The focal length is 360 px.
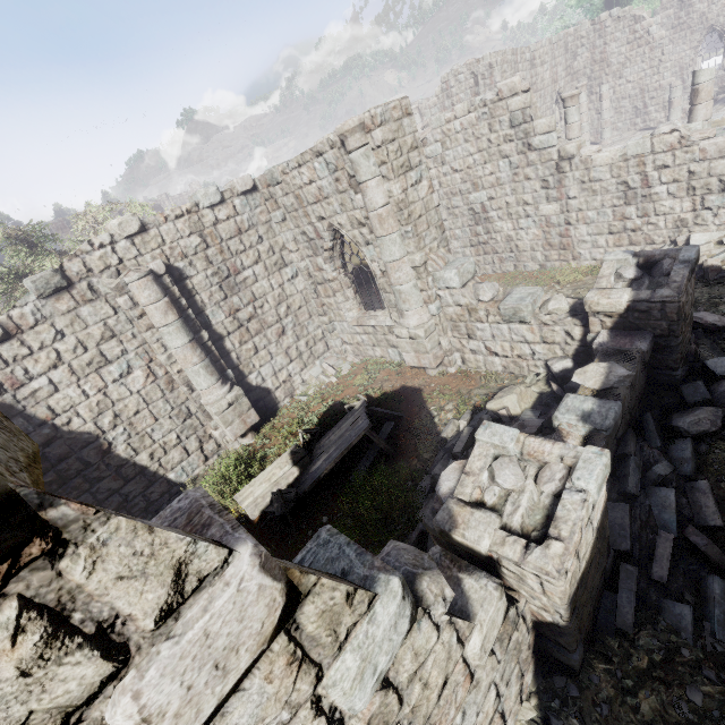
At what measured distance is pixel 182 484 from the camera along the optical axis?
10422 millimetres

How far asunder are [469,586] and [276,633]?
7.75 feet

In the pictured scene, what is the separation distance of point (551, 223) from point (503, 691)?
13.1 meters

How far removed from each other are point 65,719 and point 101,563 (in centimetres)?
45

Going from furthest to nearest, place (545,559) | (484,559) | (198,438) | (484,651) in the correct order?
(198,438) > (484,559) > (545,559) > (484,651)

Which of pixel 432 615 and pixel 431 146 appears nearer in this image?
pixel 432 615

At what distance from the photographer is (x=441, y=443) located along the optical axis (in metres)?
7.94

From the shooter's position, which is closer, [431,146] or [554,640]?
[554,640]

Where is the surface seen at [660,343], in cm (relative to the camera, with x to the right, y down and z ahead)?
(508, -32, 616)

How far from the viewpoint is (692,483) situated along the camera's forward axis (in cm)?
523

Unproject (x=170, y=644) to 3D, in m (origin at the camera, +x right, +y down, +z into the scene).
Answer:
(-0.63, 0.92, 1.19)

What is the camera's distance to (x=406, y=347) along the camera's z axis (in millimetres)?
9984

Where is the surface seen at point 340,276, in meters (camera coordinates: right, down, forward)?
(-0.71, -2.74, 11.62)

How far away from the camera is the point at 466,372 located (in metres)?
9.66

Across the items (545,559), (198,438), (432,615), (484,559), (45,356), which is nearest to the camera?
(432,615)

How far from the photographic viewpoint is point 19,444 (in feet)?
4.09

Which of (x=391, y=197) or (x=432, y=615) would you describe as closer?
(x=432, y=615)

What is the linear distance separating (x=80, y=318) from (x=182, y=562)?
9427 millimetres

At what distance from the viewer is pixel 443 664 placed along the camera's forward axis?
2.63 m

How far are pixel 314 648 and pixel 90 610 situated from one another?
107cm

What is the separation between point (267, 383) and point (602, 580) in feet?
32.3

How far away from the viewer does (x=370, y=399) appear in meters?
10.6

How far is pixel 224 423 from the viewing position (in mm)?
10211
